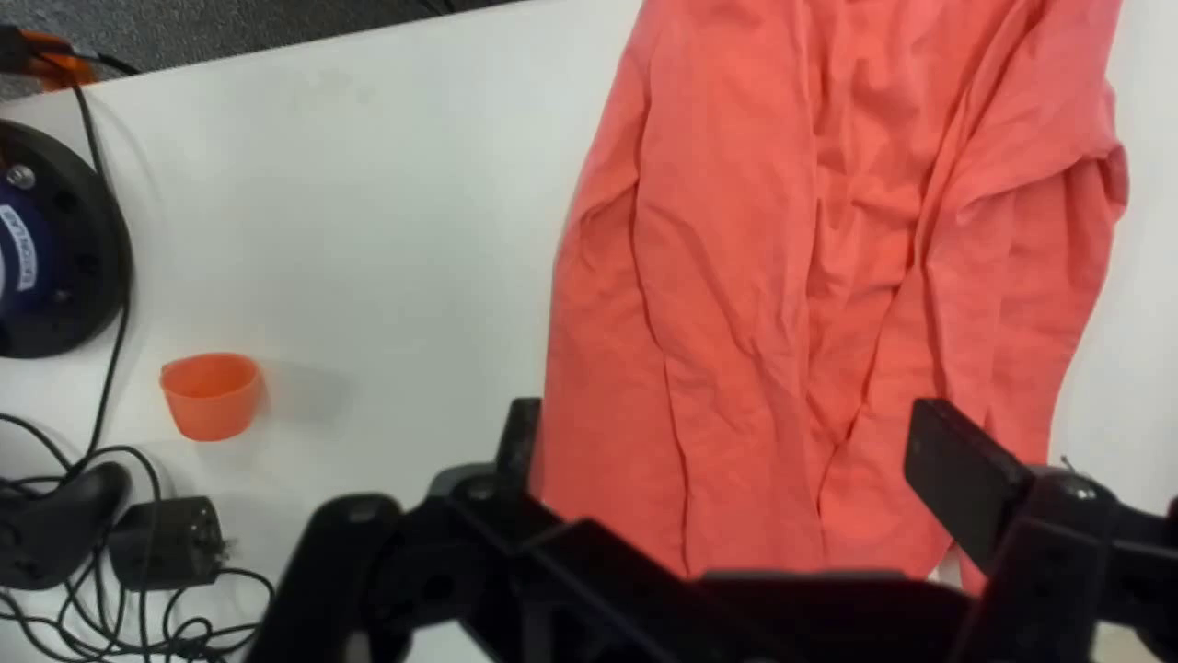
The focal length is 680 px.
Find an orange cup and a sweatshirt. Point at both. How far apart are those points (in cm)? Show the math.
Orange cup: pixel (212, 397), depth ≈ 45.5 cm
Sweatshirt: pixel (727, 231), depth ≈ 43.4 cm
Difference in the image plane ≈ 36.0 cm
Depth difference = 45.5 - 43.4 = 2.1 cm
Straight-line distance = sqrt(difference in the image plane^2 + depth difference^2) = sqrt(36.0^2 + 2.1^2) = 36.1 cm
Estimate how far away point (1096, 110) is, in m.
0.41
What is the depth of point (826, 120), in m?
0.43
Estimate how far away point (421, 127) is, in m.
0.43
